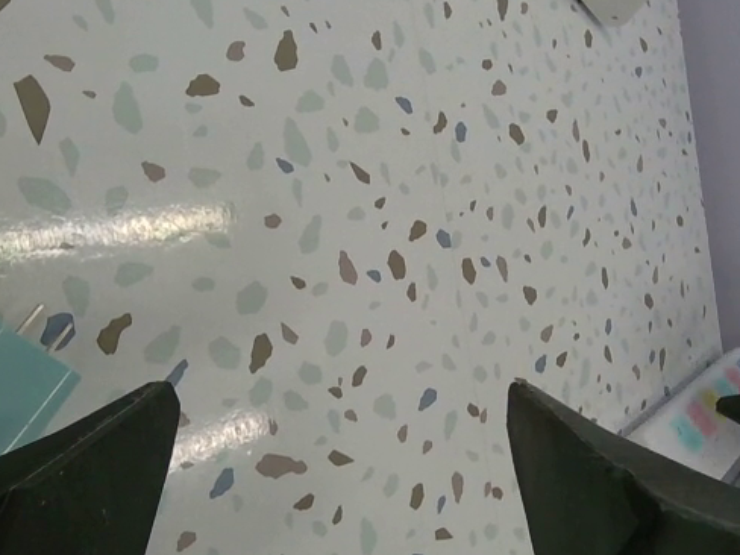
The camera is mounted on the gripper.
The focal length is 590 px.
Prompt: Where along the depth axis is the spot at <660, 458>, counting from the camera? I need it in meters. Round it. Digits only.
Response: 0.09

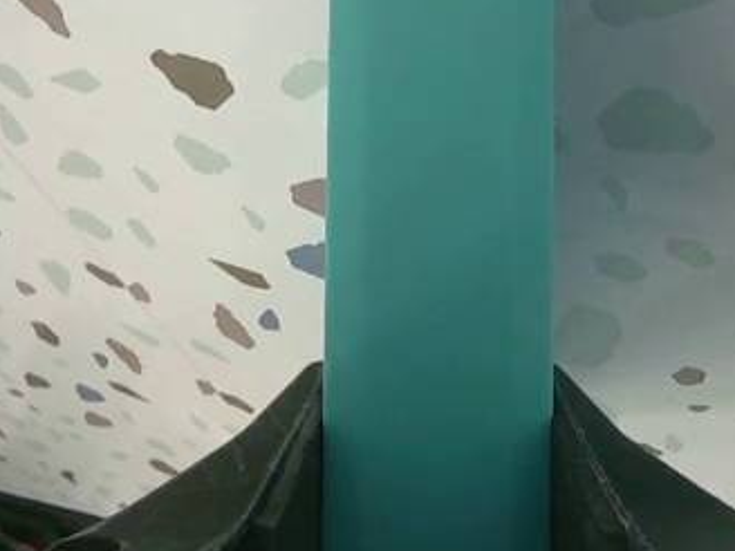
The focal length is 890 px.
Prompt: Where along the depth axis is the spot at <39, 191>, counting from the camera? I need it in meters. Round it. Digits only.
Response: 0.27

